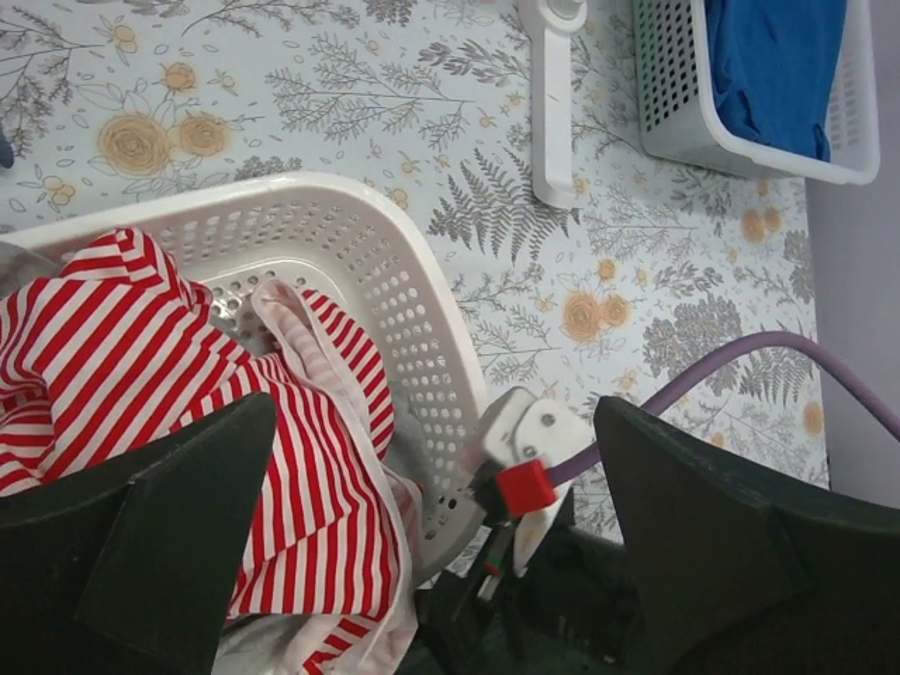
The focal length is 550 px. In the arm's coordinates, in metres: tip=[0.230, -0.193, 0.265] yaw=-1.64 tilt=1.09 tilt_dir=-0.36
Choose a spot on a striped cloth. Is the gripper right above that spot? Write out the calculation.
Striped cloth: at (114, 359)
Spot straight below the gripper: (292, 412)
Gap right in the picture ≈ -0.080 m
Gap up in the picture ≈ 0.023 m
Picture right, in the arm's axes = (cos(yaw), sin(yaw)) = (cos(-1.64), sin(-1.64)) = (-0.069, -0.998)
Picture up, in the arm's axes = (-sin(yaw), cos(yaw)) = (0.998, -0.069)
Move = gap right × picture right + gap up × picture up = -0.080 × (-0.069, -0.998) + 0.023 × (0.998, -0.069) = (0.028, 0.078) m
New position = tip + move = (0.230, -0.193) + (0.028, 0.078) = (0.258, -0.115) m
Length of the move = √(0.028² + 0.078²) = 0.083 m
Lined up (within 0.02 m)? 0.083 ≥ 0.02, so no
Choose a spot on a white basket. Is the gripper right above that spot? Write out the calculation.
White basket: at (682, 130)
Spot straight below the gripper: (292, 412)
Gap right in the picture ≈ 0.331 m
Gap up in the picture ≈ 0.249 m
Picture right, in the arm's axes = (cos(yaw), sin(yaw)) = (cos(-1.64), sin(-1.64)) = (-0.069, -0.998)
Picture up, in the arm's axes = (-sin(yaw), cos(yaw)) = (0.998, -0.069)
Move = gap right × picture right + gap up × picture up = 0.331 × (-0.069, -0.998) + 0.249 × (0.998, -0.069) = (0.226, -0.348) m
New position = tip + move = (0.230, -0.193) + (0.226, -0.348) = (0.456, -0.541) m
Length of the move = √(0.226² + (-0.348)²) = 0.415 m
Lined up (within 0.02 m)? 0.415 ≥ 0.02, so no
